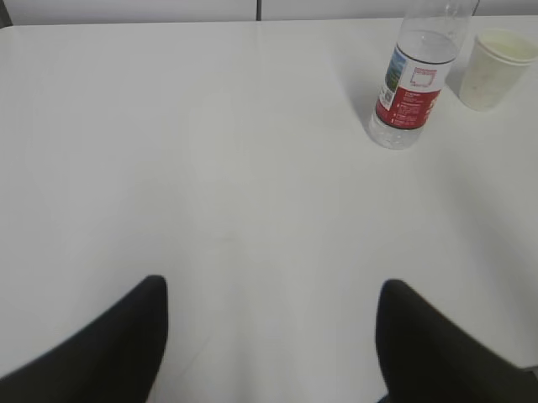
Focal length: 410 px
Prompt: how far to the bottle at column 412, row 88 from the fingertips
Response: About 36.3 centimetres straight-line.

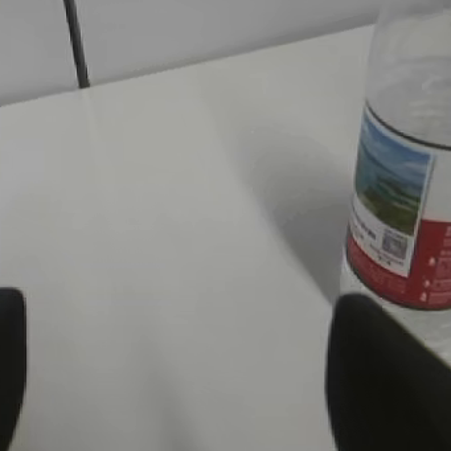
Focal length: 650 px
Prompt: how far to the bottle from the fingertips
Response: About 14.6 centimetres straight-line.

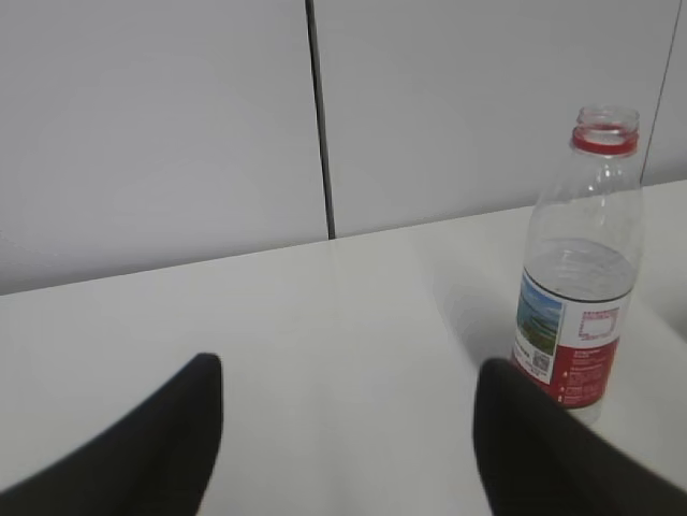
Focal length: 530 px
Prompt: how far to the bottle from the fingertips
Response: About 21.1 centimetres straight-line.

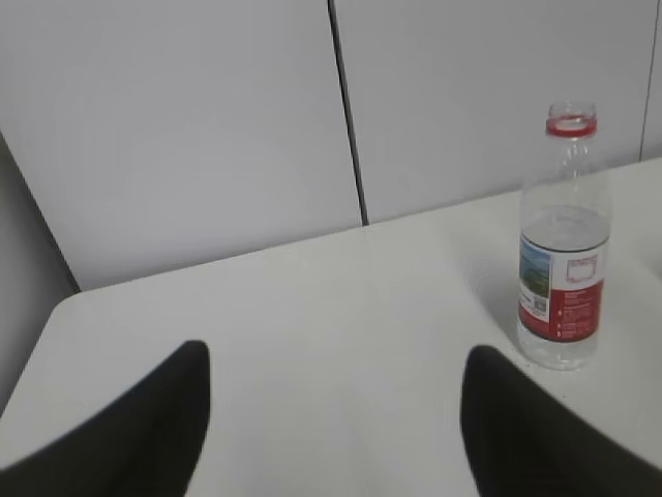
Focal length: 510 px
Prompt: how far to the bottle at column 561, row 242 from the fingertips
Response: About 28.7 centimetres straight-line.

